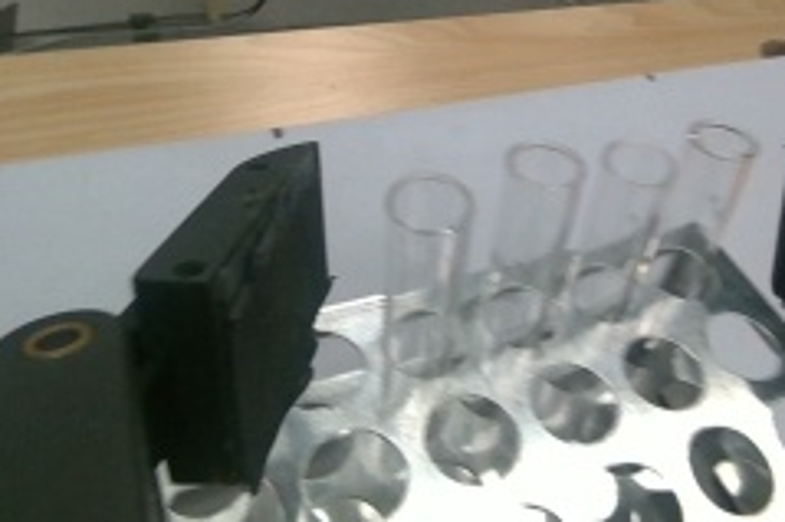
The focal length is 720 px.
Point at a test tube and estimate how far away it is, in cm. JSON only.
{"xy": [635, 162], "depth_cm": 14.5}
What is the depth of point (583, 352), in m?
0.157
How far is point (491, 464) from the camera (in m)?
0.134
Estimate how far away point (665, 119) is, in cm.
36.0
